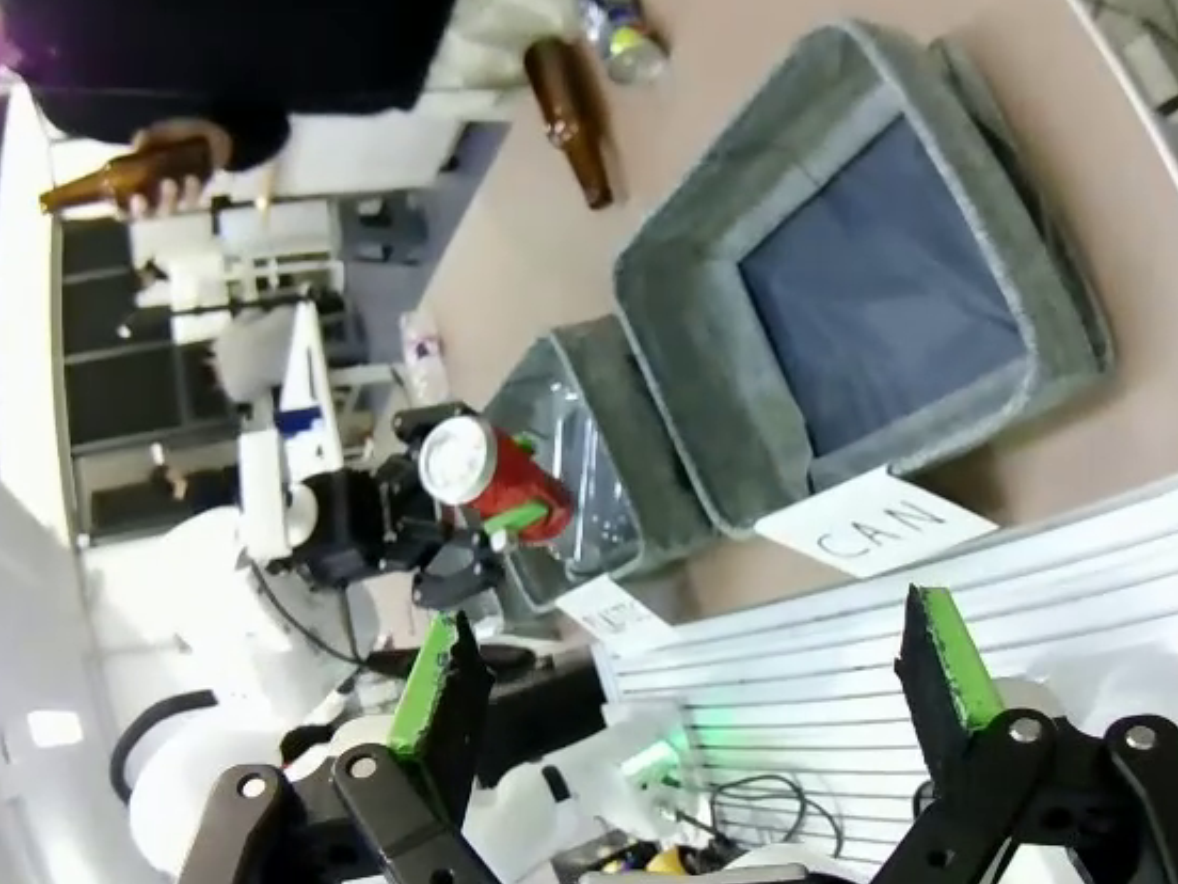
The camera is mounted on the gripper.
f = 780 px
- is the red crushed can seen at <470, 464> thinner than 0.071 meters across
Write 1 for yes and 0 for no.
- 1
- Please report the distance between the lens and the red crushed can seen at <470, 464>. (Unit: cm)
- 43.4 centimeters
